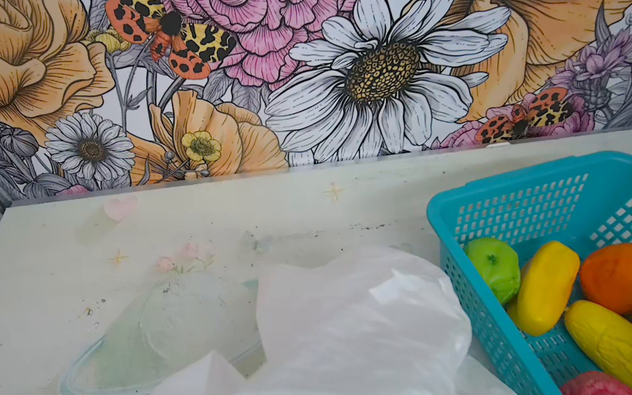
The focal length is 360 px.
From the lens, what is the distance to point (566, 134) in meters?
0.702

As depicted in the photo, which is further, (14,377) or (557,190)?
(557,190)

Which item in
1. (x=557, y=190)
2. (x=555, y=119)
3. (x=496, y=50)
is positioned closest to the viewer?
(x=557, y=190)

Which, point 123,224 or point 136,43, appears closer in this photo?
point 136,43

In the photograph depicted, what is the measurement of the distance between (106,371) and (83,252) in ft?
0.598

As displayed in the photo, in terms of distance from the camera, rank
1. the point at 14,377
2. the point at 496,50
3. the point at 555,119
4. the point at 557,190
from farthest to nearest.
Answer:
the point at 555,119 > the point at 496,50 > the point at 557,190 > the point at 14,377

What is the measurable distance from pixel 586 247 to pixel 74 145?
0.724 m

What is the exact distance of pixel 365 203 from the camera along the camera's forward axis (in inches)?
22.07

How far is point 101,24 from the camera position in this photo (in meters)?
0.435

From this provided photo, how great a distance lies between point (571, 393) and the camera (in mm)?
340

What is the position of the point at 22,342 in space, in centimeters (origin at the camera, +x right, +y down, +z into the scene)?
(-35.9, 16.6, 39.9)

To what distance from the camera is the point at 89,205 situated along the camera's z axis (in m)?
0.546

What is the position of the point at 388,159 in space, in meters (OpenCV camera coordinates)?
(0.117, -0.058, 0.641)

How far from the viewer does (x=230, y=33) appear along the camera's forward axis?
0.472m

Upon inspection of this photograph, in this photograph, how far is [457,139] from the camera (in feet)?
2.165

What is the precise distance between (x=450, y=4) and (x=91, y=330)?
589 mm

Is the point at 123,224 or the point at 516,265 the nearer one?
the point at 516,265

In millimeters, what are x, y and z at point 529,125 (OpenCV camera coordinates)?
(353, -110, 669)

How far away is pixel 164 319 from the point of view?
426 mm

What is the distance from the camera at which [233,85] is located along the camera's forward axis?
51.8 centimetres

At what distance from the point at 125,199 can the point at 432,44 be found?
499mm

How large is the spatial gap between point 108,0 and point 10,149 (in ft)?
0.924

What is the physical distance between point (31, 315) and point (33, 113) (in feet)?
0.865
